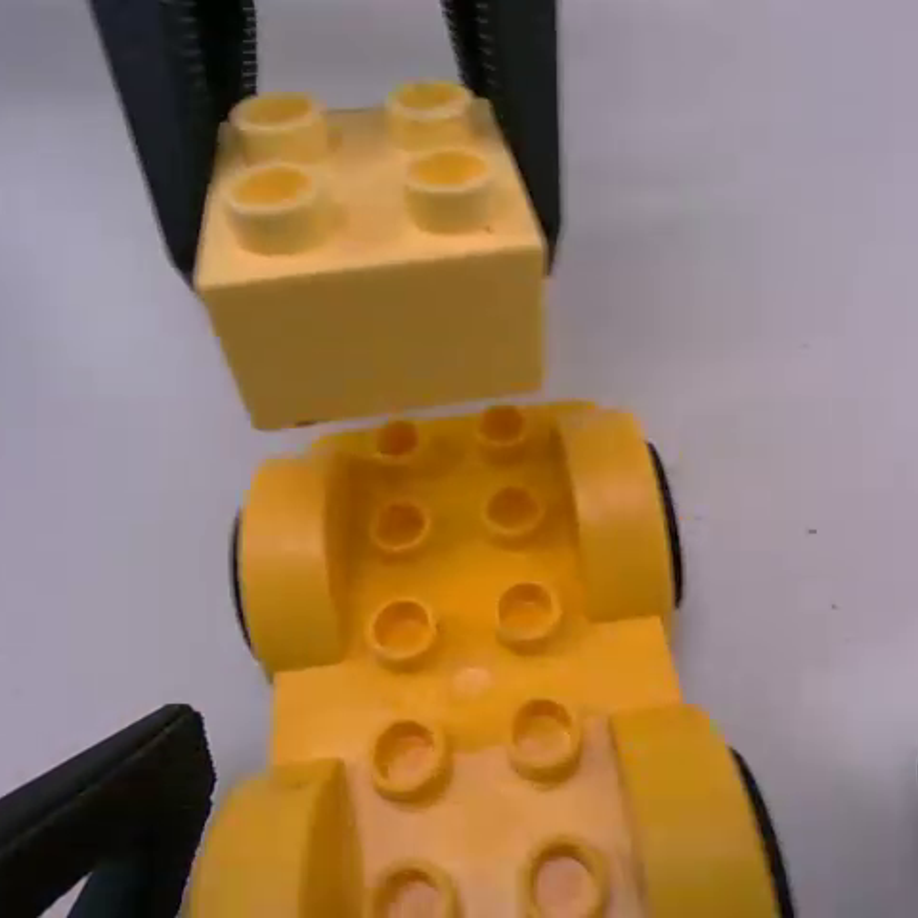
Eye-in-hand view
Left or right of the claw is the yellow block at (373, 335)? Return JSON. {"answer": "left"}
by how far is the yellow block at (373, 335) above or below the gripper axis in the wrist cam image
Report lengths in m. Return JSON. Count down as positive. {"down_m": -0.052}
